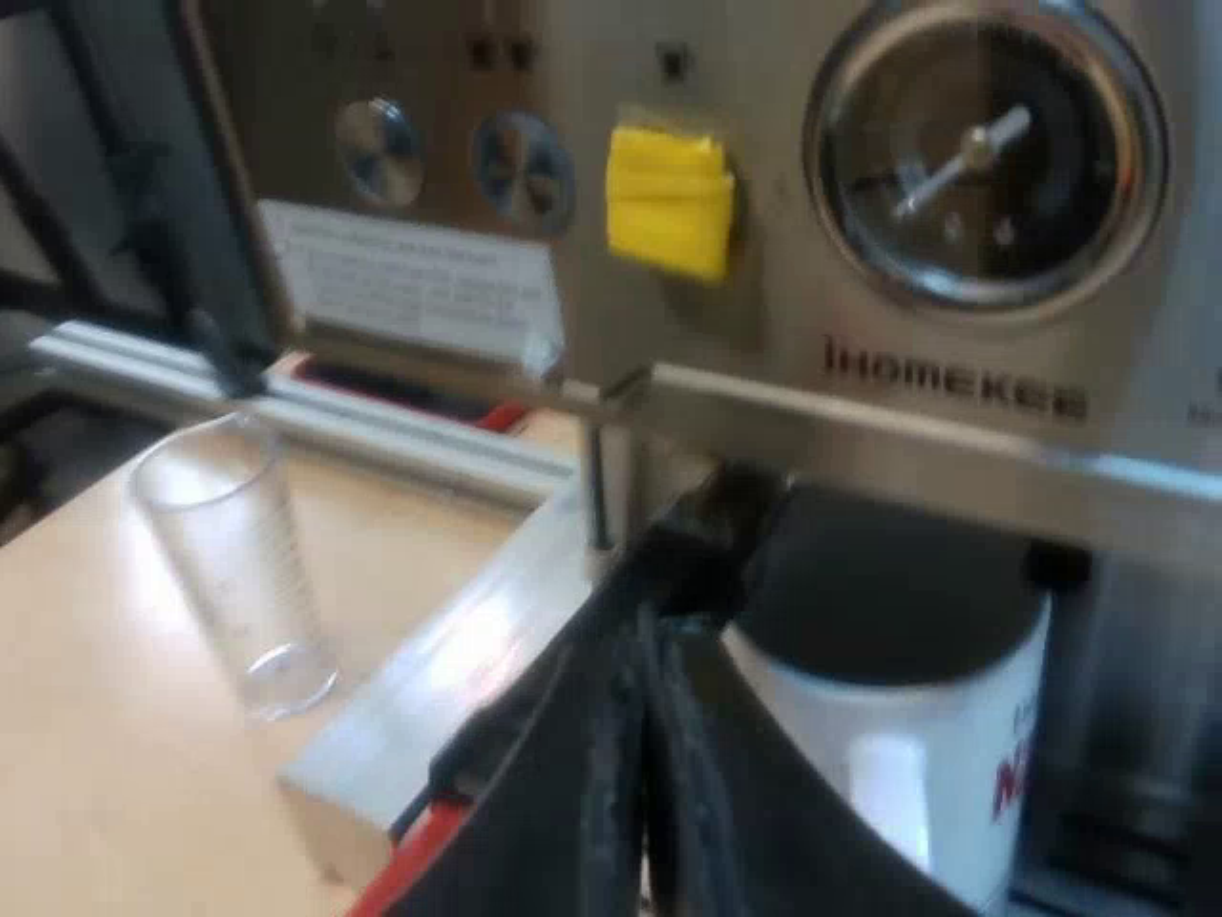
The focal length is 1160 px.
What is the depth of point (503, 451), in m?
0.595
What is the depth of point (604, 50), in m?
0.167
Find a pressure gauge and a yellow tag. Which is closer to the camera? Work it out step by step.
Pressure gauge: at (974, 153), depth ≈ 15.0 cm
Yellow tag: at (671, 197), depth ≈ 17.1 cm
Compare the depths: 15.0 < 17.1
Answer: pressure gauge
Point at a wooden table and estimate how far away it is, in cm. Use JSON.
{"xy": [115, 765], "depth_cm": 47.3}
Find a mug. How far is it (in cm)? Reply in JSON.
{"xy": [898, 746], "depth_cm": 25.4}
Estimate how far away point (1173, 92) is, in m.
0.137
